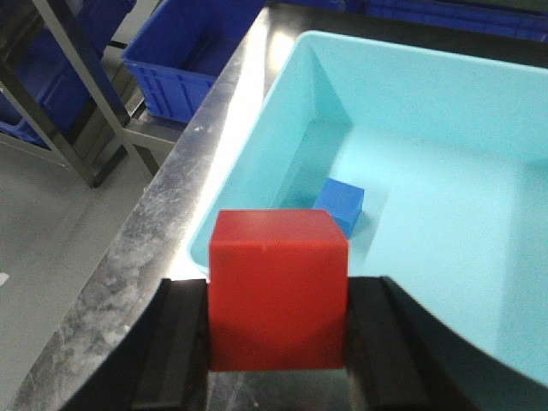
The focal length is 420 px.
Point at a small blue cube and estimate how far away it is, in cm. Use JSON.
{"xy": [341, 204], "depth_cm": 35.1}
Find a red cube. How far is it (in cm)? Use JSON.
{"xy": [278, 287], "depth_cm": 10.2}
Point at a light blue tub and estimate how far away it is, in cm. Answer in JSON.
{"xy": [445, 110], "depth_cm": 38.0}
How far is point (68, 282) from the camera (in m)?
1.151
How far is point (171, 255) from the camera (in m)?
0.363
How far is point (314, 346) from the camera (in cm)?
10.7
